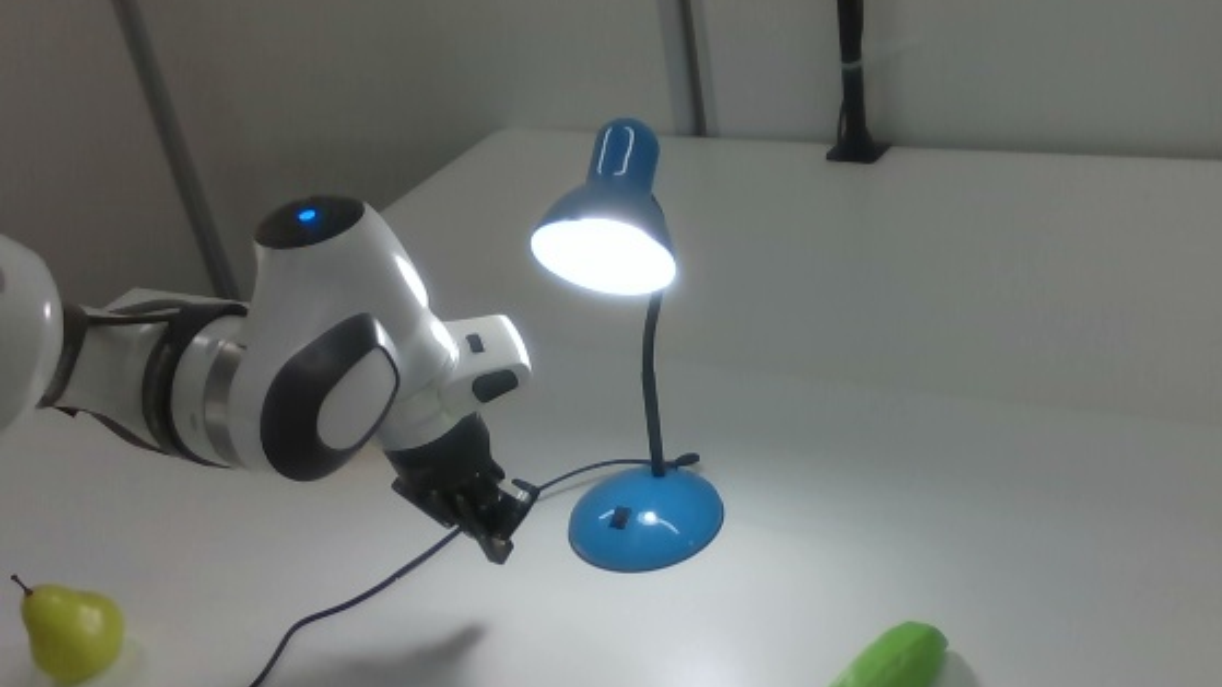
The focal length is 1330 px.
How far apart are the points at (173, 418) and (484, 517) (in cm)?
27.2
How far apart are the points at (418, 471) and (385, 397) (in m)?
0.124
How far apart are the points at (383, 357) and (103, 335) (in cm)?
16.4
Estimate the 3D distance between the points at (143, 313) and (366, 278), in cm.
15.1
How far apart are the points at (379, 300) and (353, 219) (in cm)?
5.3
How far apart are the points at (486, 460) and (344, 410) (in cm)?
18.3
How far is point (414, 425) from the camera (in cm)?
91.3
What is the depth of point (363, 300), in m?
0.833
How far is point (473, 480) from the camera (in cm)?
98.6
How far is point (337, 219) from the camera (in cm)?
82.2
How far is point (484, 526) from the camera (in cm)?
103.1
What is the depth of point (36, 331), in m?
0.618
